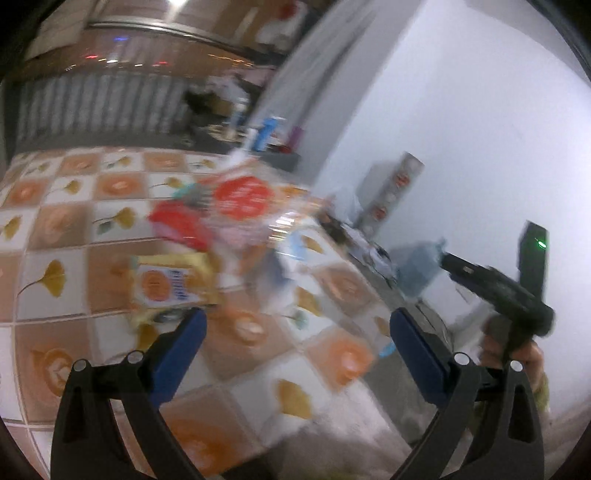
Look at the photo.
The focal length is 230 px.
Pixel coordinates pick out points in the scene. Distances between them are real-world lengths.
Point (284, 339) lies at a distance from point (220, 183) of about 7.7 inches.
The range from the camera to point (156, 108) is 58.4 inches.
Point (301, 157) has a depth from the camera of 55.2 inches.
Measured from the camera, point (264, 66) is 50.8 inches away.
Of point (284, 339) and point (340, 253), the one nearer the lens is point (284, 339).
